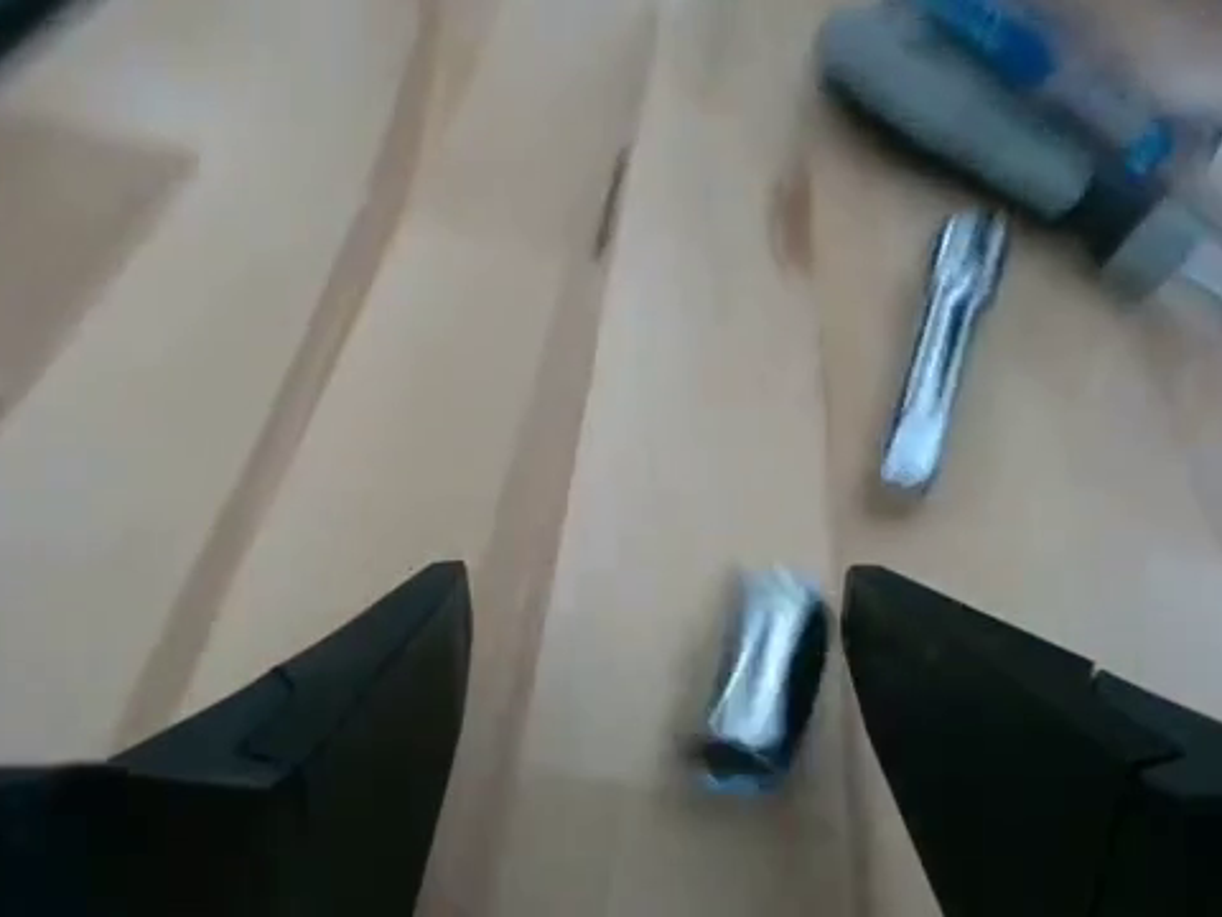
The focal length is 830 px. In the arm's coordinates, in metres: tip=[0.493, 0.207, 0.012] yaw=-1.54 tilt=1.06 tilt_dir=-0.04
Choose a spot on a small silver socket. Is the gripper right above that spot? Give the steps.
Small silver socket: pixel (759, 668)
Spot straight below the gripper: (650, 646)
Error right in the image ≈ 0.013 m
Error up in the image ≈ -0.006 m
Image right, in the arm's axes = (cos(yaw), sin(yaw)) = (cos(-1.54), sin(-1.54)) = (0.031, -1.000)
Image up, in the arm's axes = (-sin(yaw), cos(yaw)) = (1.000, 0.031)
Move = error right × image right + error up × image up = 0.013 × (0.031, -1.000) + (-0.006) × (1.000, 0.031) = (-0.006, -0.013) m
Goal = tip + move = (0.493, 0.207) + (-0.006, -0.013) = (0.487, 0.194) m
Length of the move = √((-0.006)² + (-0.013)²) = 0.014 m
Lined up (within 0.02 m)? 0.014 < 0.02, so yes
